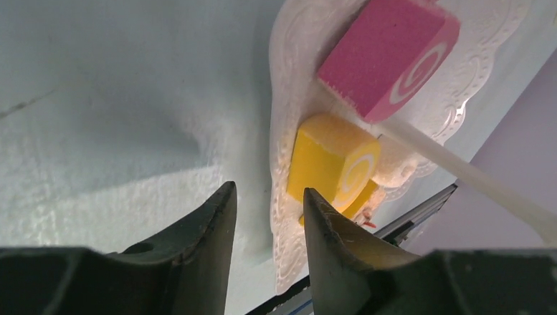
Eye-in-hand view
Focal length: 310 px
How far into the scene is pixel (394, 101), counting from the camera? 15 centimeters
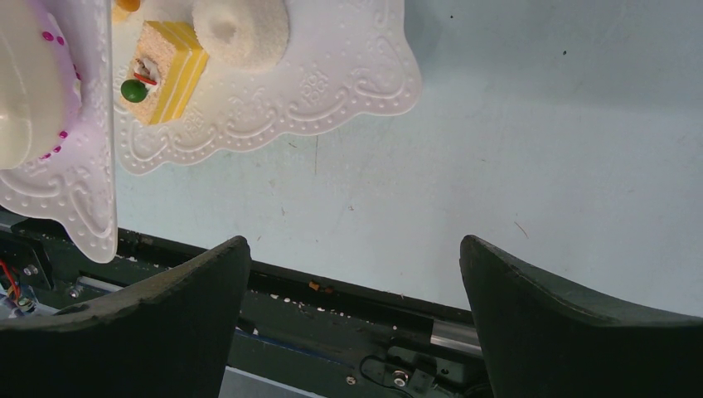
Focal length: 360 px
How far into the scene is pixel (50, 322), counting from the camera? 6 centimeters
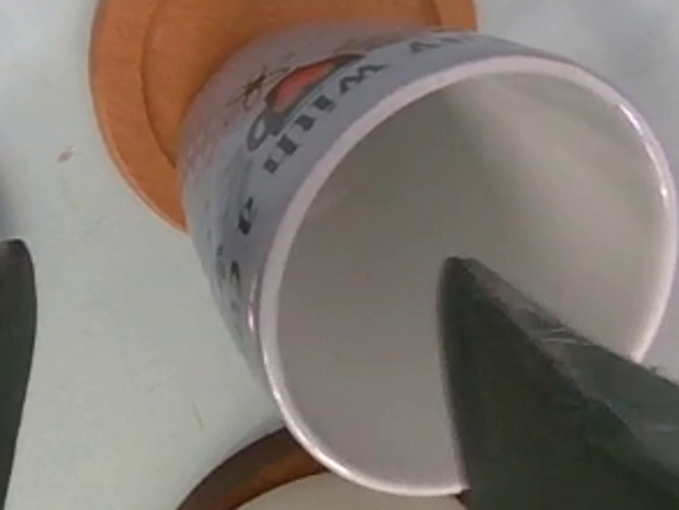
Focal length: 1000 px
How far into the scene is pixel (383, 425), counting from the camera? 16 centimeters
